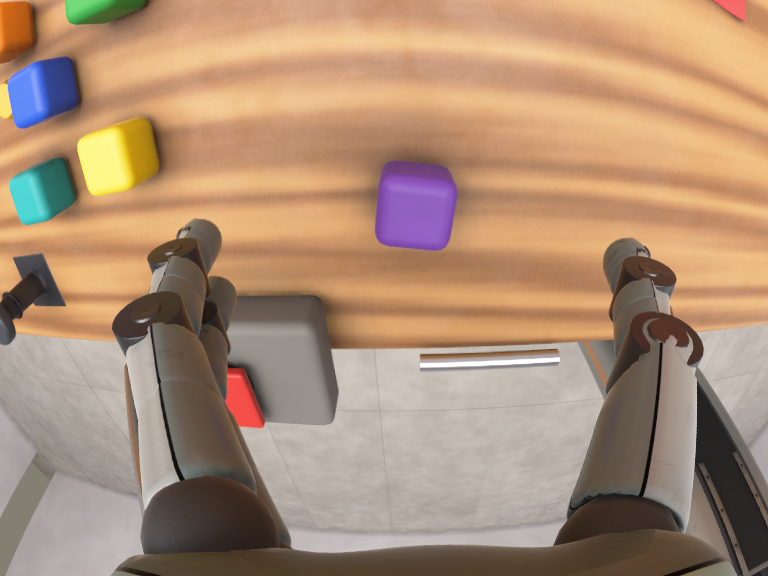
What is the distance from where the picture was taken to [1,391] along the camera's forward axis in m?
1.80

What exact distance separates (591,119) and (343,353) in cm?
120.4

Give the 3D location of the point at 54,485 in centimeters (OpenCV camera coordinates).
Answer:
(-287.1, 172.1, 223.4)

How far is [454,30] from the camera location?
0.577ft

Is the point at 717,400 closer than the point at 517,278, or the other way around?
the point at 517,278

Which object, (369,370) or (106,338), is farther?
(369,370)

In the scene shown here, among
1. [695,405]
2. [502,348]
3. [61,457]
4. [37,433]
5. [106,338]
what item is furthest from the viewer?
[61,457]

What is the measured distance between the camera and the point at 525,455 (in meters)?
1.65

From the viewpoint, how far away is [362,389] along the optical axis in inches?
55.96

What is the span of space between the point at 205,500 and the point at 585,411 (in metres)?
1.76

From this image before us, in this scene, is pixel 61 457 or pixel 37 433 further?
pixel 61 457

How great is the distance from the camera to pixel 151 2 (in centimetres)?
16.2

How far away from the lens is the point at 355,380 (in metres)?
1.40

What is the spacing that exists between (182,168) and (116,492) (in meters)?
3.36

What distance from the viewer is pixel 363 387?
1415 millimetres

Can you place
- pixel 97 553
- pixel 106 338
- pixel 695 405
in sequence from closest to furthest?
pixel 695 405
pixel 106 338
pixel 97 553

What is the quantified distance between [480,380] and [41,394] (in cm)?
252.0

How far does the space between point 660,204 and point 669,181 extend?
0.02m

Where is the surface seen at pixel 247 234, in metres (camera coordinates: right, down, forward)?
(-0.091, -0.036, 0.248)

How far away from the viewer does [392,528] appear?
7.073 feet

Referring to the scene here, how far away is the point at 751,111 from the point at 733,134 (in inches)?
1.06

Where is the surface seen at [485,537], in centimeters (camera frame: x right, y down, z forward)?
(65.0, 159.8, 209.6)

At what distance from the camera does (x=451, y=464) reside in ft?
5.56
